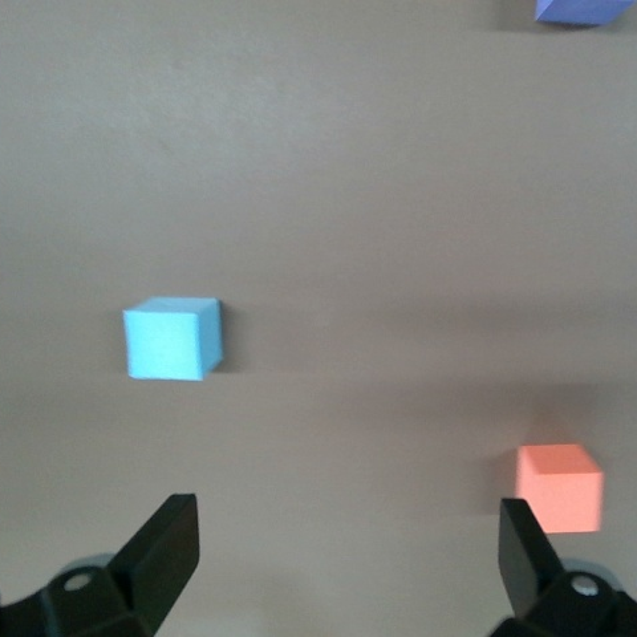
- Cutting the photo along a vertical line between the orange block @ (559, 487) and the blue block @ (171, 339), which half, left or right, would the blue block @ (171, 339) end up in?
- Left.
- Which side of the orange block @ (559, 487), right or left from the camera's view, can a gripper come in from sideways with no risk of bumping the blue block @ (171, 339)?
- Right.
